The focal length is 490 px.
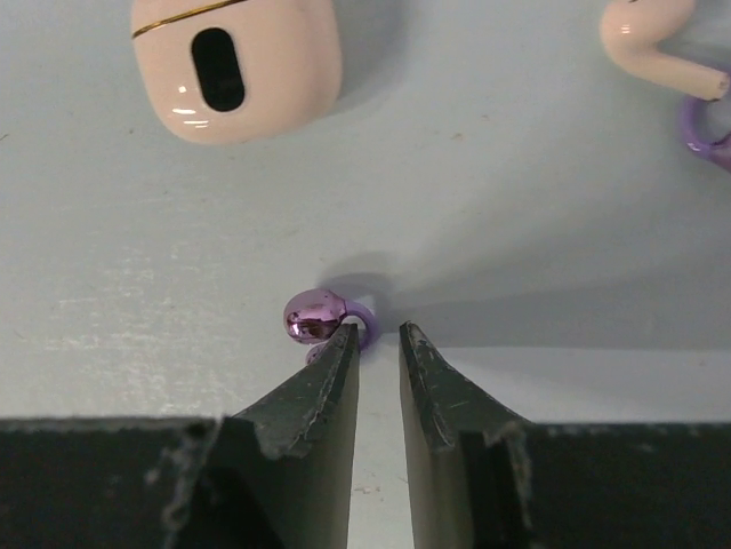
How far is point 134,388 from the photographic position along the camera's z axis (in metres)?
0.188

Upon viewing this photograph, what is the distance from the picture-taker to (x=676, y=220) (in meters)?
0.121

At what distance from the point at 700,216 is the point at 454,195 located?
62 mm

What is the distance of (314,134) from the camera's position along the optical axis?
14.1 cm

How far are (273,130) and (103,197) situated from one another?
0.077m

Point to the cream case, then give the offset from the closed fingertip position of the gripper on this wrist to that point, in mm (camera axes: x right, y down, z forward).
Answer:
(234, 63), offset (-35, -68, -32)

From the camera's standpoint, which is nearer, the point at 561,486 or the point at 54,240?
the point at 561,486

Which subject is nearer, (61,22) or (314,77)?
(314,77)

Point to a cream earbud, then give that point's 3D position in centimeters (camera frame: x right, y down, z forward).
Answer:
[655,40], at (6.5, -5.2, 10.7)

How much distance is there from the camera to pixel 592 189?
12.5 centimetres

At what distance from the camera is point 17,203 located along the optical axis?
177 mm

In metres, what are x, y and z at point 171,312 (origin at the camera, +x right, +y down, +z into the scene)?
(-0.067, 0.013, 0.173)

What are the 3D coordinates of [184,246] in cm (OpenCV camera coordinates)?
(-6.0, -0.9, 16.4)

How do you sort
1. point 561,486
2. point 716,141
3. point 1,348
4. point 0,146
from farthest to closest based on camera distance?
point 1,348, point 0,146, point 716,141, point 561,486

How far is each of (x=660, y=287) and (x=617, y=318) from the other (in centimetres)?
1.4

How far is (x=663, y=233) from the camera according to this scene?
0.123m

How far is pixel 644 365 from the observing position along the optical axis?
5.28 inches

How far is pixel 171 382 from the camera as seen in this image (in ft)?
0.599

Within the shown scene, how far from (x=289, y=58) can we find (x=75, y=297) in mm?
126
